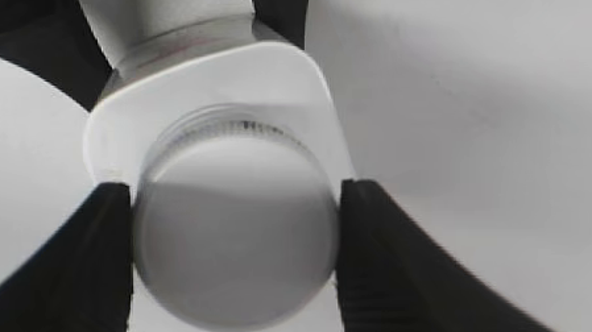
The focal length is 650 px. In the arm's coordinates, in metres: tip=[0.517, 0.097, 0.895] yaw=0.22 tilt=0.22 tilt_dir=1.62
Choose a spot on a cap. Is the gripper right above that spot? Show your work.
Cap: at (235, 231)
Spot straight below the gripper: (238, 231)
Gap right in the picture ≈ -0.002 m
Gap up in the picture ≈ 0.002 m
Picture right, in the arm's axes = (cos(yaw), sin(yaw)) = (cos(0.22), sin(0.22)) = (0.976, 0.218)
Picture up, in the arm's axes = (-sin(yaw), cos(yaw)) = (-0.218, 0.976)
Move = gap right × picture right + gap up × picture up = -0.002 × (0.976, 0.218) + 0.002 × (-0.218, 0.976) = (-0.002, 0.002) m
Goal = tip + move = (0.517, 0.097) + (-0.002, 0.002) = (0.515, 0.099) m
Length of the move = √((-0.002)² + 0.002²) = 0.003 m
Lined up (within 0.02 m)? 0.003 < 0.02, so yes
